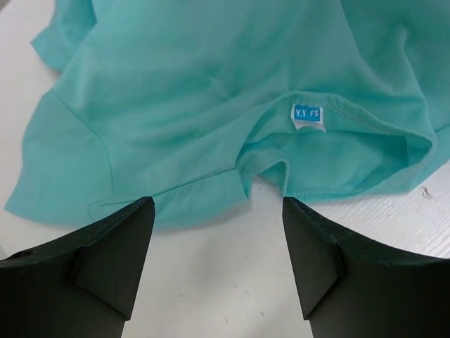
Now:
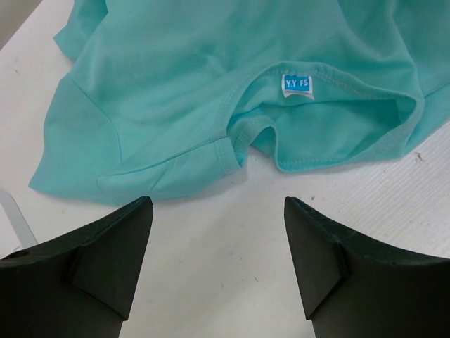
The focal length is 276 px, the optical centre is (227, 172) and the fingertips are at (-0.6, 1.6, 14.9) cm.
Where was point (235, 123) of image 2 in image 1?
[243, 155]
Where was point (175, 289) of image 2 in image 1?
[176, 324]
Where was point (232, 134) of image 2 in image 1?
[239, 165]
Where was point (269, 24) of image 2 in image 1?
[277, 46]
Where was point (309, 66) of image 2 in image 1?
[320, 97]
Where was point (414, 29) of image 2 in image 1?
[424, 62]
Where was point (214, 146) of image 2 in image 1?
[220, 178]
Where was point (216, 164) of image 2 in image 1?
[222, 197]
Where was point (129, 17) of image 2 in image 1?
[123, 30]
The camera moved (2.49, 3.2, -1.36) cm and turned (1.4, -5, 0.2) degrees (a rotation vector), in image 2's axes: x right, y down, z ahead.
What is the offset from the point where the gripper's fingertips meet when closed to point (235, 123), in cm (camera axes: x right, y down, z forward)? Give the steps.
In image 1: (243, 155)
Lens distortion: small
Corrected for the turn = (243, 155) rotated by (-1.4, 5, -0.2) degrees = (267, 162)
Parallax in y = 162 - 123 = 39 px
Pixels from centre = 162 - 172 = -10 px
Depth = (focal length × move down - pixels from centre × move ahead) / parallax = (276 × 3.2 - (-10) × (-1.36)) / 39 = (883.2 - 13.6) / 39 = 869.6 / 39 = 22.3 cm
Right of the camera = (x - centre x) × depth / focal length = (235 - 227) × 22.3 / 276 = 0.6 cm
Down from the camera = (y - centre y) × depth / focal length = (123 - 172) × 22.3 / 276 = -4.0 cm
Offset = (right, down, depth) - fingertips = (0.6, -4.0, 22.3) - (-0.6, 1.6, 14.9) = (1.2, -5.6, 7.4) cm
Between the fingers? no
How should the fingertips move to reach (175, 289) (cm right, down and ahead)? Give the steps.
In image 1: (176, 324)
Lens distortion: small
Corrected for the turn = (176, 324) rotated by (-1.4, 5, -0.2) degrees = (201, 331)
Parallax in y = 331 - 289 = 42 px
Pixels from centre = 331 - 172 = 159 px
Depth = (focal length × move down - pixels from centre × move ahead) / parallax = (276 × 3.2 - 159 × (-1.36)) / 42 = (883.2 - (-216.24)) / 42 = 1099.44 / 42 = 26.2 cm
Right of the camera = (x - centre x) × depth / focal length = (175 - 227) × 26.2 / 276 = -4.9 cm
Down from the camera = (y - centre y) × depth / focal length = (289 - 172) × 26.2 / 276 = 11.1 cm
Offset = (right, down, depth) - fingertips = (-4.9, 11.1, 26.2) - (-0.6, 1.6, 14.9) = (-4.3, 9.5, 11.3) cm
Between the fingers? no
